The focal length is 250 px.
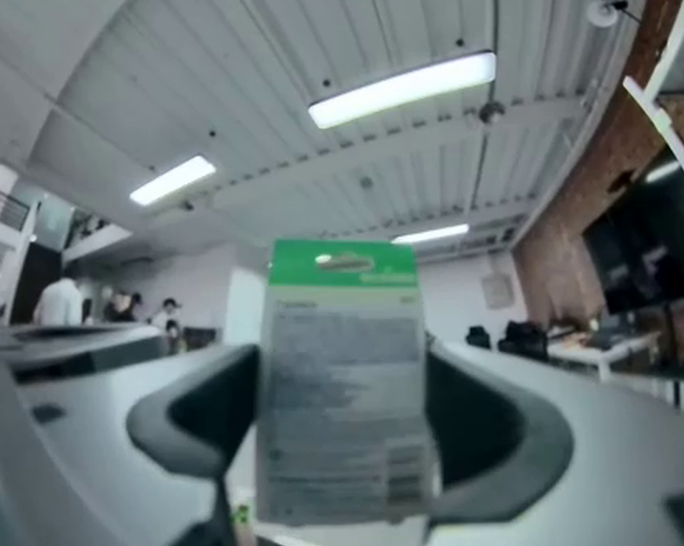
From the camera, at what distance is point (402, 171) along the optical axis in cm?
265.6

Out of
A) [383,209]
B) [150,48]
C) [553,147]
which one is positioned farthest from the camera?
[383,209]

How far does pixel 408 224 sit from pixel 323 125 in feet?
9.195

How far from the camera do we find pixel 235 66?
4.236 ft

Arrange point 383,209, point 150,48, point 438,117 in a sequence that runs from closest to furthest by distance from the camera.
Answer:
point 150,48 < point 438,117 < point 383,209

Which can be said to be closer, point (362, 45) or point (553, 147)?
point (362, 45)

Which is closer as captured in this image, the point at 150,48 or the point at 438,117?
the point at 150,48

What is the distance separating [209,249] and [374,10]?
451.6 centimetres

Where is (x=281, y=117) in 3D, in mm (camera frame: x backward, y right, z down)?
(-1808, -525, -1324)

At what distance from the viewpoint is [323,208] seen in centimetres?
339.0

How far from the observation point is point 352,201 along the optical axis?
3.240 metres

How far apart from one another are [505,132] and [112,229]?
6.571 meters

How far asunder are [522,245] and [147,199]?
226.08 inches

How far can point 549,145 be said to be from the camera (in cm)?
213.0

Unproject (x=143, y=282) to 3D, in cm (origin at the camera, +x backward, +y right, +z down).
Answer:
(-478.9, -451.2, 37.6)

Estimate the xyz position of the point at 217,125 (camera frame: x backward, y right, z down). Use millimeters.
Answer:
(-1812, -1137, -1291)

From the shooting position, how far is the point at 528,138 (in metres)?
2.067

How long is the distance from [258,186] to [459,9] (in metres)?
2.458

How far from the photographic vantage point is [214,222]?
11.688 feet

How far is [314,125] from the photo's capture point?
192.7cm

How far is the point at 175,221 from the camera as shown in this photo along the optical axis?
121.18 inches

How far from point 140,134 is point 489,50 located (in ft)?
9.761

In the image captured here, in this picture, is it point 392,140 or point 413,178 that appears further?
point 413,178
